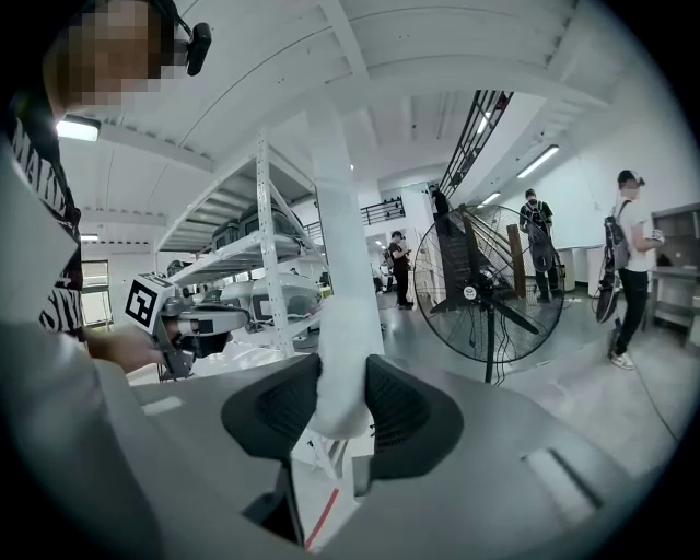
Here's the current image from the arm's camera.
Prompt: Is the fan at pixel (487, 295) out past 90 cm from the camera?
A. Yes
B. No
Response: B

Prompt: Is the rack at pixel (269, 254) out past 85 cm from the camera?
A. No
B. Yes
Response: A

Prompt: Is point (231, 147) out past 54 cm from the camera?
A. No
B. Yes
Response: B

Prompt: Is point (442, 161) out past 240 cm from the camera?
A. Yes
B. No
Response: A

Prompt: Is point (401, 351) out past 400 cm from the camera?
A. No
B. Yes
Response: A

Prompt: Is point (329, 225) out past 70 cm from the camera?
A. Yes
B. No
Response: A

